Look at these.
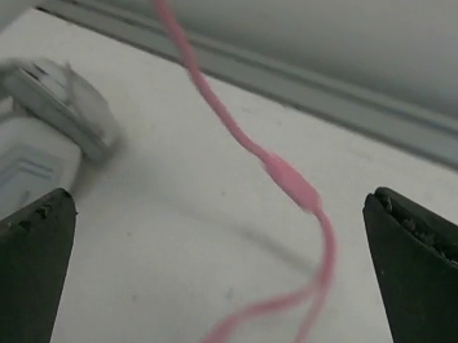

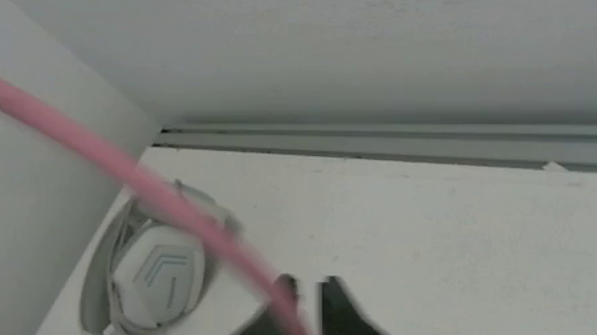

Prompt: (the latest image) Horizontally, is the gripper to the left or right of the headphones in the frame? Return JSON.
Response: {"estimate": "right"}

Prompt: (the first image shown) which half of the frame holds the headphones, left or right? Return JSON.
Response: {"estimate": "left"}

